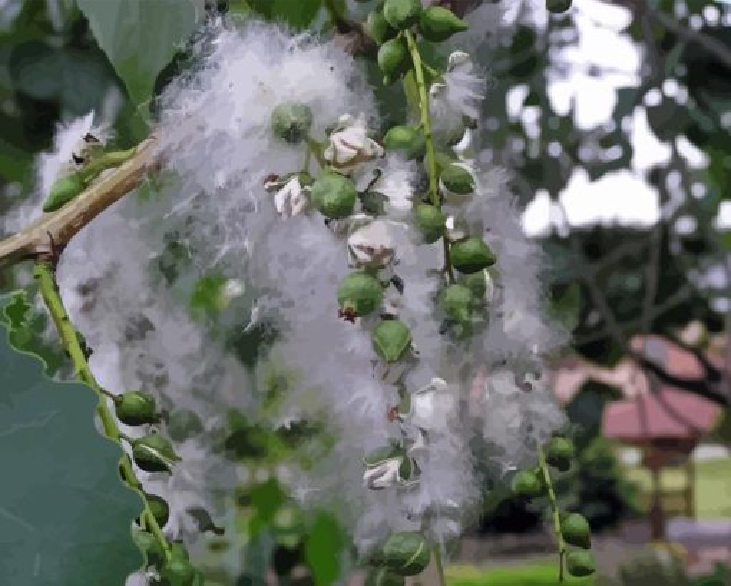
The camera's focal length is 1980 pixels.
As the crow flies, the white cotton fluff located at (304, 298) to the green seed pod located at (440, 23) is 0.066m.
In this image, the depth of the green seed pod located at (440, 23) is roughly 0.413m.
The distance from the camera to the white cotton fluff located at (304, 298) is 0.428m.
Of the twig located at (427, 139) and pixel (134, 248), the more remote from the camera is pixel (134, 248).
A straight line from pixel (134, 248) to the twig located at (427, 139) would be 0.096m long.
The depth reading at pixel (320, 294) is 0.424m.
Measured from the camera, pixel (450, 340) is 0.414m away.
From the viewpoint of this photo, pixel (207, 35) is 0.462m away.
